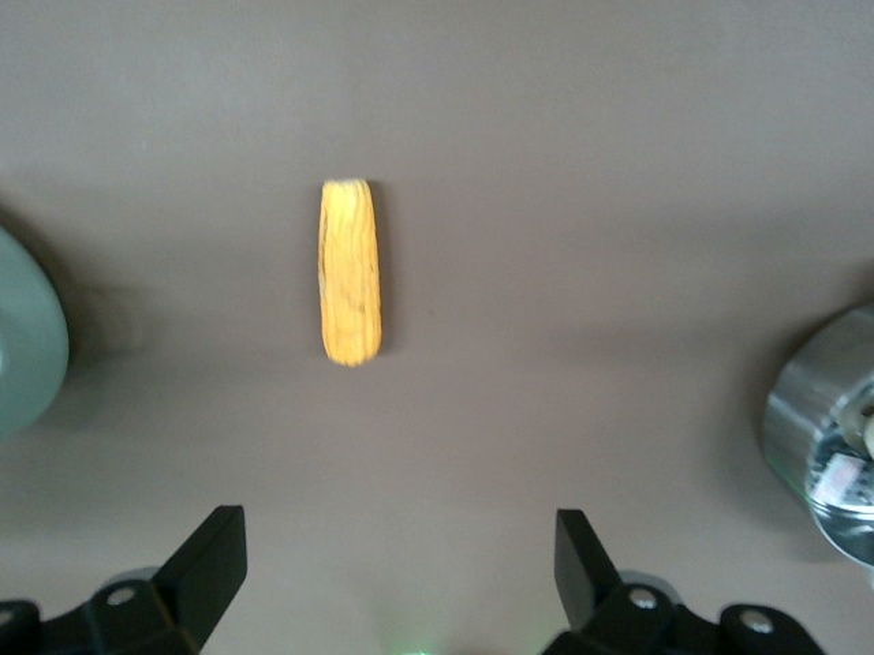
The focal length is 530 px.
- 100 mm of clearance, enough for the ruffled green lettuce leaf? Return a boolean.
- I can't spot any ruffled green lettuce leaf.
